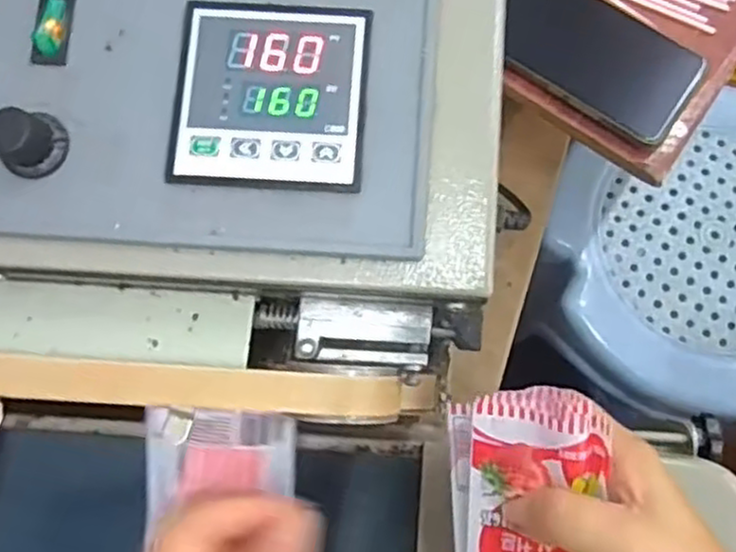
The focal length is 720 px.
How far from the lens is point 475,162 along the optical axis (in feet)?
0.865

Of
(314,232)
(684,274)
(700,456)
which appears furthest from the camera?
(684,274)

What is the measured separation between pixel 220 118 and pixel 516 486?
0.192m

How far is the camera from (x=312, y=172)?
26.4 centimetres

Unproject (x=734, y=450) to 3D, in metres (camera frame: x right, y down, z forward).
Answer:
(0.360, 0.169, 0.709)

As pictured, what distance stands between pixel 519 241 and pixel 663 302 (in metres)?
0.158

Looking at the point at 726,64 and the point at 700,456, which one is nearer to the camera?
the point at 700,456

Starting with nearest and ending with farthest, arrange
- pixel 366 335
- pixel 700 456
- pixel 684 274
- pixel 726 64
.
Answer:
pixel 366 335
pixel 700 456
pixel 726 64
pixel 684 274

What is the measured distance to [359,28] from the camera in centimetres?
26.8

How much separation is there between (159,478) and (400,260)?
6.60 inches

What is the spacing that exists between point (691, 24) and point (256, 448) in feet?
1.227

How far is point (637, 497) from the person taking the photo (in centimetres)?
29.0

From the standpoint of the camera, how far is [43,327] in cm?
30.3

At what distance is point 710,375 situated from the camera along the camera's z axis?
60.1cm

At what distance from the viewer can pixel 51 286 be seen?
1.004 feet

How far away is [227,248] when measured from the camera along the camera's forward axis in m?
0.269

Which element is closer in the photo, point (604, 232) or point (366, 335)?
point (366, 335)

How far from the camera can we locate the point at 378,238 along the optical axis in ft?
0.857

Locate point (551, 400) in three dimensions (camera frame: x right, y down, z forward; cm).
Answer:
(7.9, 5.2, 31.0)

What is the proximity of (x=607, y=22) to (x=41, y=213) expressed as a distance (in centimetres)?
36.6

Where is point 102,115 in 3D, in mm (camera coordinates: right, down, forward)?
(-98, -61, 273)

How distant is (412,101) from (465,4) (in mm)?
46
